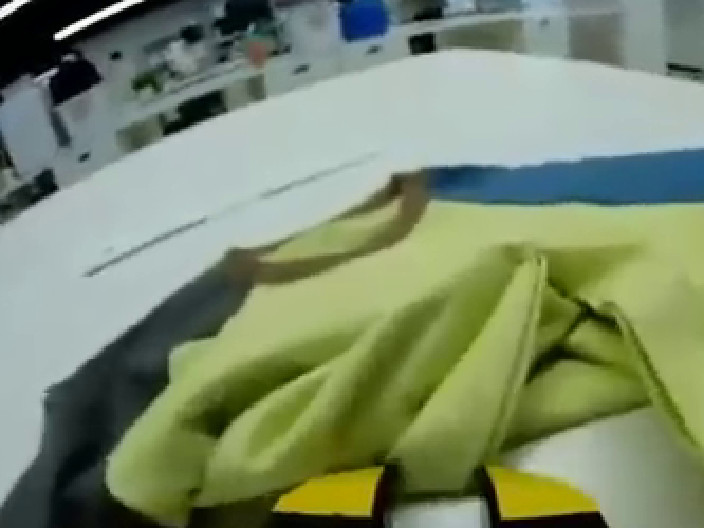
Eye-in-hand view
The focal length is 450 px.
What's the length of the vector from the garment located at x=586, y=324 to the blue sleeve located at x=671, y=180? 6.4 inches
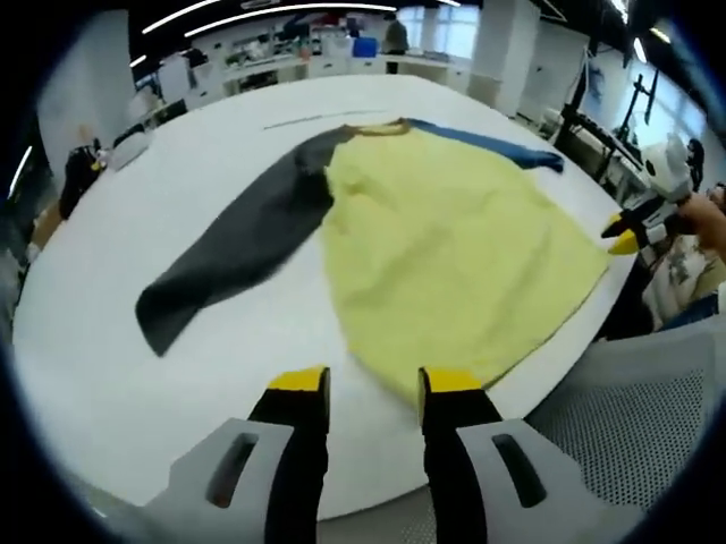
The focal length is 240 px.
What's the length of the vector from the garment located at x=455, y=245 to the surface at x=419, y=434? 6.7 inches
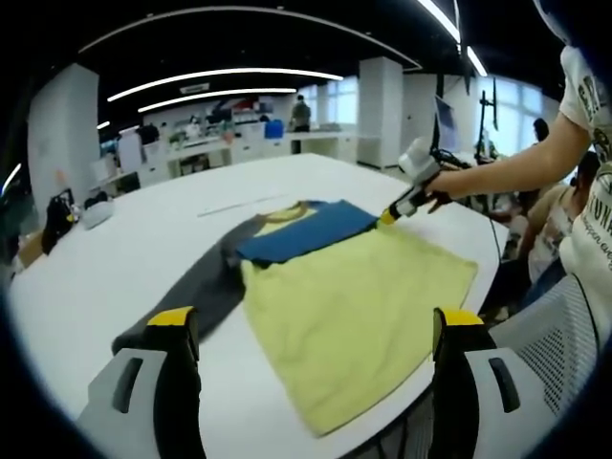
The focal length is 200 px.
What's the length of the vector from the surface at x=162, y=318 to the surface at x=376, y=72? 192.4 inches
